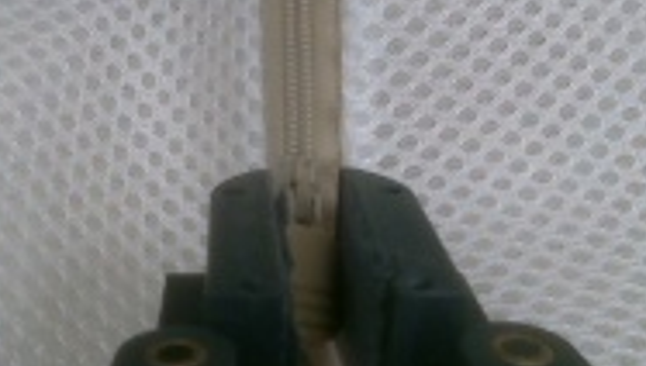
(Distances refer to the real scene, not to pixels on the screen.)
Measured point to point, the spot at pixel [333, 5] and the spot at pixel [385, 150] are 2.1 cm apart.
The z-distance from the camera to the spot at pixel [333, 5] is 10.4 cm.
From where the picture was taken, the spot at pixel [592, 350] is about 10.2 cm away.
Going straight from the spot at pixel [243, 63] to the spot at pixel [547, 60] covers 4.5 cm.
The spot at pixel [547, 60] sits 11.6 cm from the camera.
